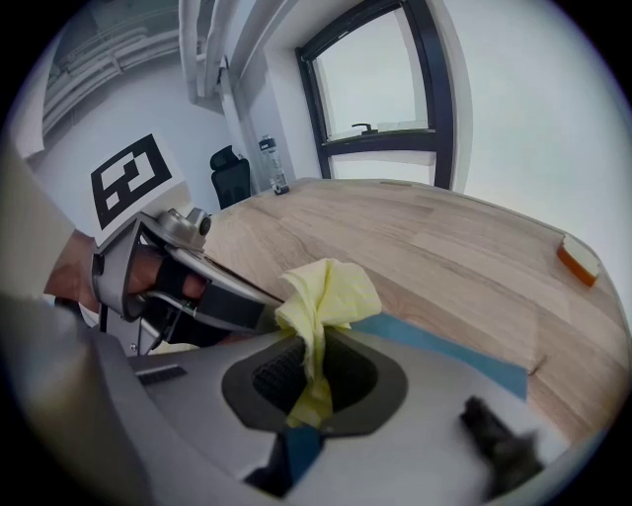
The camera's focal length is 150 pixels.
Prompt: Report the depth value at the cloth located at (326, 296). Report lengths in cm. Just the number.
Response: 10.8

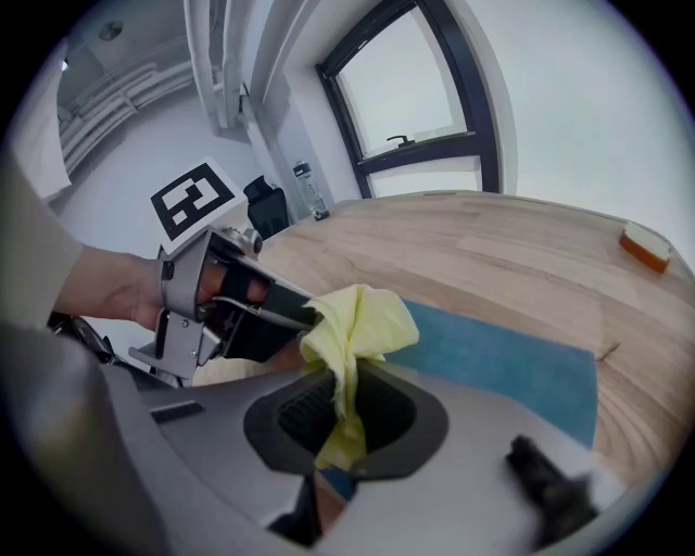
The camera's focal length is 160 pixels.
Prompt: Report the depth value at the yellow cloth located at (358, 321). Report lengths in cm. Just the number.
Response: 10.6

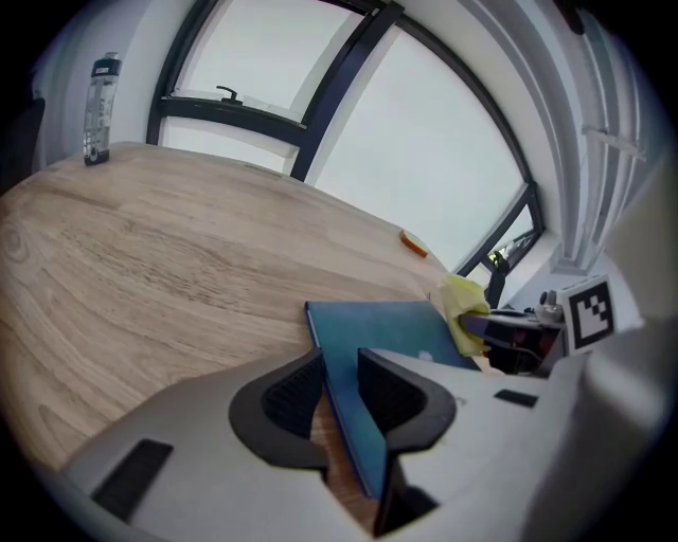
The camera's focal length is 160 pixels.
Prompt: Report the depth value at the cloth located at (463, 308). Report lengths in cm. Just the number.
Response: 16.9

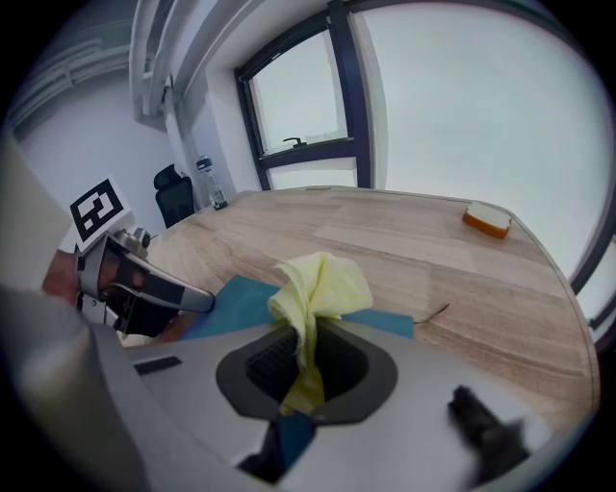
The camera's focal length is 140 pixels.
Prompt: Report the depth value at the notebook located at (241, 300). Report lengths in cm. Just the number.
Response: 14.8

